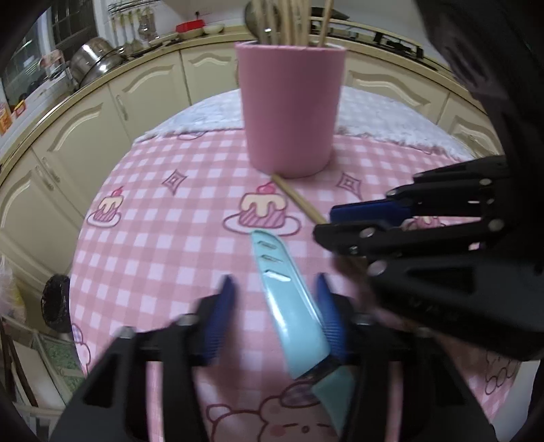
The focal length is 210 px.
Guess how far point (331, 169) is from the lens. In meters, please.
About 0.183m.

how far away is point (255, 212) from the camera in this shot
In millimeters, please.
The camera is 156mm from point (255, 212).

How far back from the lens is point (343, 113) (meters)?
0.248m from the camera.

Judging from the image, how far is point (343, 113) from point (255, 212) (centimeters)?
My estimate is 20.6cm.

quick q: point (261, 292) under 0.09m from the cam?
No.

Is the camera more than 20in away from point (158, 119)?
Yes.

